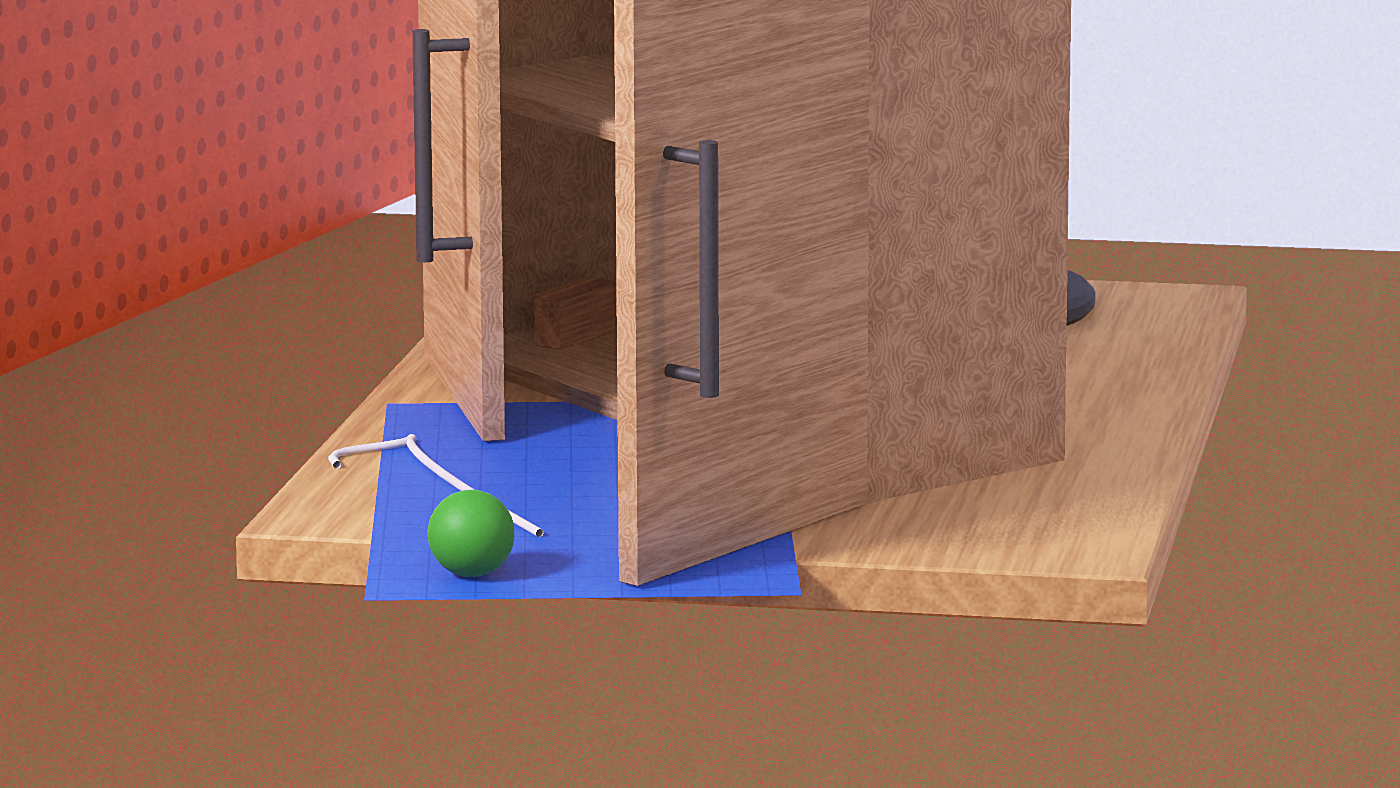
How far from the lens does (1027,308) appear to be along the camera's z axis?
3.230 meters

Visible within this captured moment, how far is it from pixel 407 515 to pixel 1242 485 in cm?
346.0

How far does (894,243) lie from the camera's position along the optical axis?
124.19 inches

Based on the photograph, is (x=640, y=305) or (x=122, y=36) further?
(x=122, y=36)

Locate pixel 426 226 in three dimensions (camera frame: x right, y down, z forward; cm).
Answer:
(-17.1, -10.5, 329.4)

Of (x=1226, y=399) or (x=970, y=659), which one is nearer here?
(x=970, y=659)

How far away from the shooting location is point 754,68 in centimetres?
301.8

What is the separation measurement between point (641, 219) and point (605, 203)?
0.610m

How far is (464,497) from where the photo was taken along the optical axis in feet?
9.913

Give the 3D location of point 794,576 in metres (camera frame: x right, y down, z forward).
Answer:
(0.055, 0.105, 3.037)

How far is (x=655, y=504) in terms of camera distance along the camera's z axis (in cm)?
301.2

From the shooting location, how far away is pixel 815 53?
3061 mm

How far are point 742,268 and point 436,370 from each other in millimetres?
479

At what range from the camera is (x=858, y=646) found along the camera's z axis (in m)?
5.889

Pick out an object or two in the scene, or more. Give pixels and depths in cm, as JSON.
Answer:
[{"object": "block", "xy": [574, 313], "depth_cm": 350.5}]

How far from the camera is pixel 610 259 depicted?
11.748 ft

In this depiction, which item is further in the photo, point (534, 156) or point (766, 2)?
point (534, 156)

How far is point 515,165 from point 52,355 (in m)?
3.723
